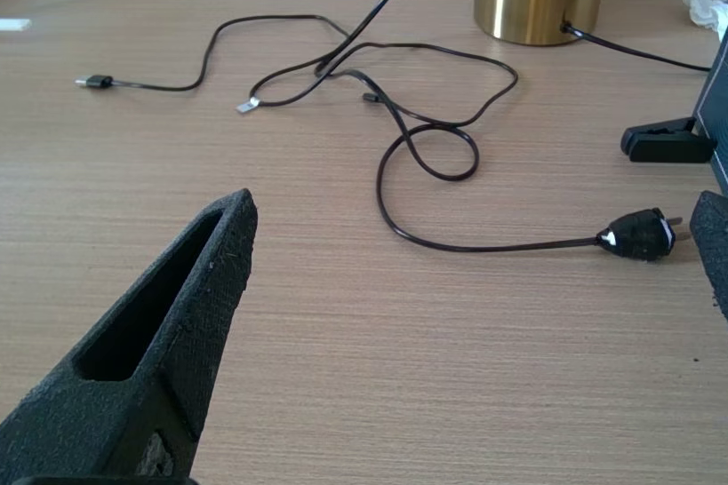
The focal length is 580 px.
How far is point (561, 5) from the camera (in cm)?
50.1
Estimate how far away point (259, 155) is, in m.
0.431
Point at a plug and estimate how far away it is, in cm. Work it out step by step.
Pixel: (638, 236)
Opposite edges: (598, 234), (676, 234)
Apparent size = 676 - 598 = 78 px
True size: about 4.8 cm
Distance from the camera = focal length * true size / apparent size = 580 * 4.8 / 78 = 35.7 cm
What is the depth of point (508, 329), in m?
0.323
